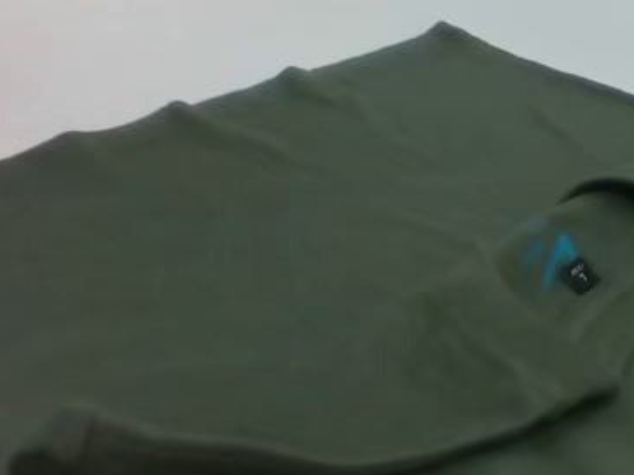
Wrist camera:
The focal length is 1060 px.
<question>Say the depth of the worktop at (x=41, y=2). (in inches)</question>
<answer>The camera is 26.5 in from the worktop at (x=41, y=2).</answer>
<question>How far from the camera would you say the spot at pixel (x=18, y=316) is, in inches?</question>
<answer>It's about 14.7 in away.</answer>
